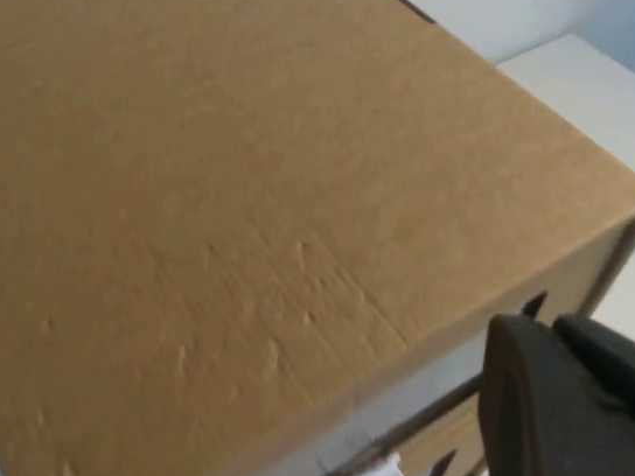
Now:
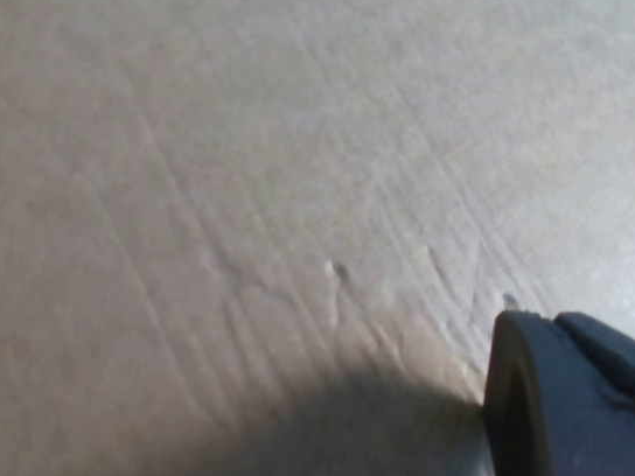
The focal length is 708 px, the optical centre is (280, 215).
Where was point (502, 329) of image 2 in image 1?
on the gripper
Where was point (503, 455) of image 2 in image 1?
on the gripper
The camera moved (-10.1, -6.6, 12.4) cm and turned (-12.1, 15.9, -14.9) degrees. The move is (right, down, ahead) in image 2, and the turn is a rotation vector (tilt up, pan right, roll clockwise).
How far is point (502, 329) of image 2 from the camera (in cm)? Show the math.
In image 1: it moves with the camera, so can't triangulate
Depth: about 11.1 cm
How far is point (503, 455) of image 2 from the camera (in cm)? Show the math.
In image 1: it moves with the camera, so can't triangulate
Depth: about 10.8 cm
